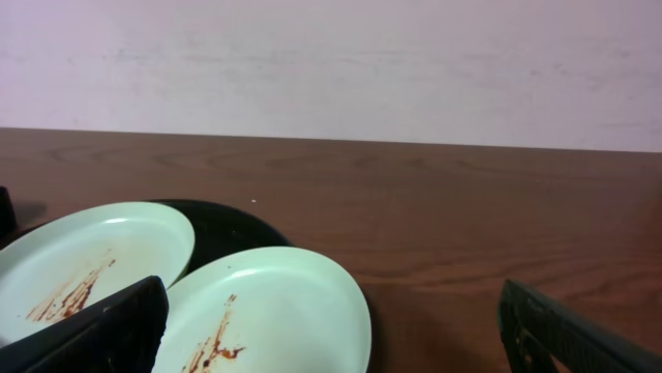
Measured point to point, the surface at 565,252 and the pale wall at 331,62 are forty-two centimetres apart.
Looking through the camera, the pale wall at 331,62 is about fifty-five centimetres away.
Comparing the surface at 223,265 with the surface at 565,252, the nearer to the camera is the surface at 223,265.
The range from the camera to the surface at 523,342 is eight centimetres.
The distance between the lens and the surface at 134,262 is thirty-three centimetres.
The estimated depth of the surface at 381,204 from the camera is forty-four centimetres.
